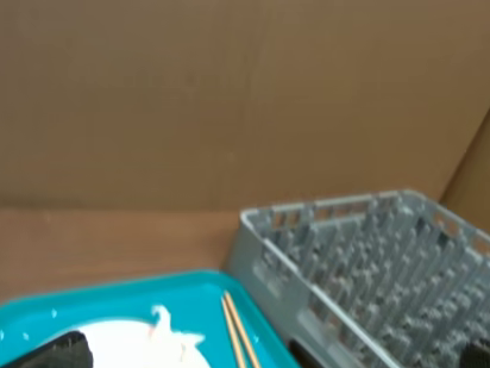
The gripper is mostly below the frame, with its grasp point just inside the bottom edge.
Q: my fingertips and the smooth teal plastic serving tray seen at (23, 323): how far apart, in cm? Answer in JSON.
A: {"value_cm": 41.8}
